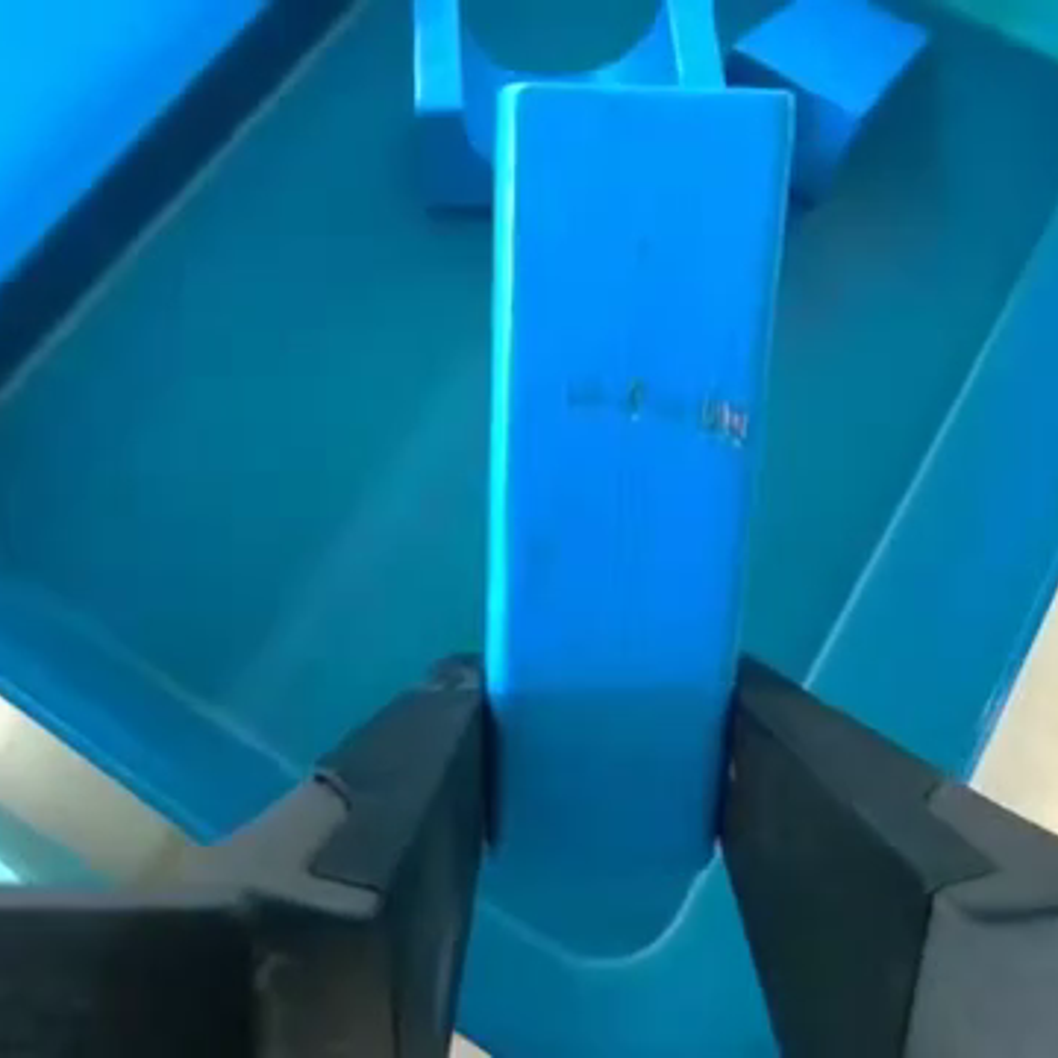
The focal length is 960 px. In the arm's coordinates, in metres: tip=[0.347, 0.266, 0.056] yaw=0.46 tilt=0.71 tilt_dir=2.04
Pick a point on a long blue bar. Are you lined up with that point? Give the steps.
Long blue bar: pixel (639, 468)
Spot straight below the gripper: (608, 703)
Gap right in the picture ≈ 0.002 m
Gap up in the picture ≈ 0.015 m
Picture right, in the arm's axes = (cos(yaw), sin(yaw)) = (cos(0.46), sin(0.46)) = (0.896, 0.444)
Picture up, in the arm's axes = (-sin(yaw), cos(yaw)) = (-0.444, 0.896)
Move = gap right * picture right + gap up * picture up = 0.002 * (0.896, 0.444) + 0.015 * (-0.444, 0.896) = (-0.005, 0.014) m
Target = tip + move = (0.347, 0.266) + (-0.005, 0.014) = (0.342, 0.280) m
Length of the move = sqrt((-0.005)^2 + 0.014^2) = 0.015 m
Lined up (within 0.02 m)? 0.015 < 0.02, so yes
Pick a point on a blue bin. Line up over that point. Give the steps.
Blue bin: pixel (16, 442)
Spot straight below the gripper: (608, 703)
Gap right in the picture ≈ -0.110 m
Gap up in the picture ≈ 0.064 m
Picture right, in the arm's axes = (cos(yaw), sin(yaw)) = (cos(0.46), sin(0.46)) = (0.896, 0.444)
Picture up, in the arm's axes = (-sin(yaw), cos(yaw)) = (-0.444, 0.896)
Move = gap right * picture right + gap up * picture up = -0.110 * (0.896, 0.444) + 0.064 * (-0.444, 0.896) = (-0.127, 0.009) m
Target = tip + move = (0.347, 0.266) + (-0.127, 0.009) = (0.220, 0.275) m
Length of the move = sqrt((-0.127)^2 + 0.009^2) = 0.127 m
Lined up before the move (within 0.02 m)? 0.127 >= 0.02, so no
